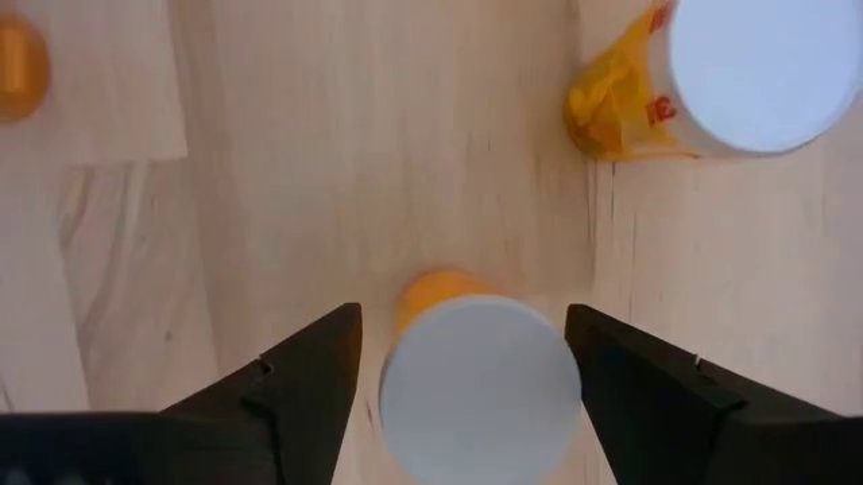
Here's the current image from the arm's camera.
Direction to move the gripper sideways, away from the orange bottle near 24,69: right.
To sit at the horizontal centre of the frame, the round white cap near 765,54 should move left.
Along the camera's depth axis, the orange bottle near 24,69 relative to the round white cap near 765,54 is farther.
